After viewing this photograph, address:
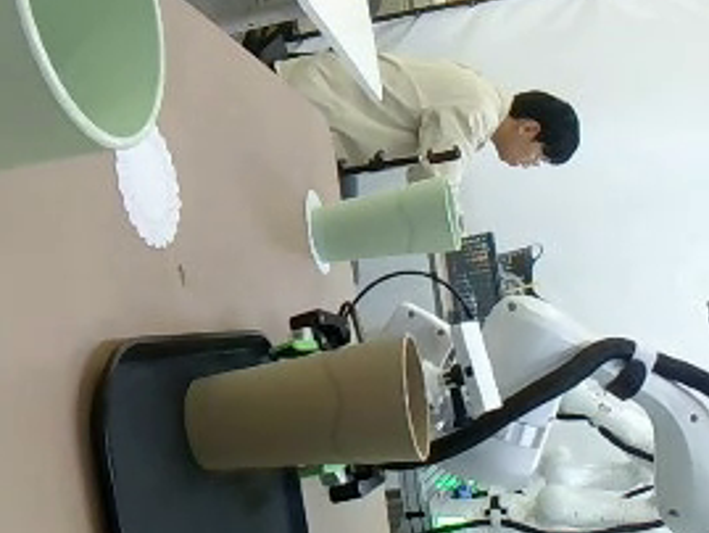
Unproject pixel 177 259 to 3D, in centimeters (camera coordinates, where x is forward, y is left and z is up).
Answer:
(69.1, 12.8, 0.7)

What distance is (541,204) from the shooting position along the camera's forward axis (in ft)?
11.895

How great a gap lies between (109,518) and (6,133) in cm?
33.5

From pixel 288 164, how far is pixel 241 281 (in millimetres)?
259

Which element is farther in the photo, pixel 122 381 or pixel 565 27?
pixel 565 27

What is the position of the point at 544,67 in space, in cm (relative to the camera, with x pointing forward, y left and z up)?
(359.1, -71.9, 77.8)

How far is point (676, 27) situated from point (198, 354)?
3.304 m

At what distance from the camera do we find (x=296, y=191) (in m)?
1.070

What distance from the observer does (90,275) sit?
1.806ft

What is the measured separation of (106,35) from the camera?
278mm

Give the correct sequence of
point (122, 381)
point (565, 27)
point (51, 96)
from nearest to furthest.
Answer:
point (51, 96), point (122, 381), point (565, 27)

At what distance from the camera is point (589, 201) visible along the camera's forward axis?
11.844 ft

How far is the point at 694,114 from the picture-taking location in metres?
3.549

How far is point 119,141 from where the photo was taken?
0.805 ft

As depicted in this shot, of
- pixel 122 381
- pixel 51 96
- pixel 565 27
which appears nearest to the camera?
pixel 51 96

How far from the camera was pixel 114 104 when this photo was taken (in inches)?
10.59

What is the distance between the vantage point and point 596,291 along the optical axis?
3.620 m

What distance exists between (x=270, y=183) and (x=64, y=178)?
0.449m

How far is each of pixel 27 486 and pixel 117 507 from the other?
7.4 cm

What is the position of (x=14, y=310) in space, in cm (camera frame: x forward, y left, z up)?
(46.5, 17.2, -1.8)

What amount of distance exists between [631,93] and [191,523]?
328.5 cm
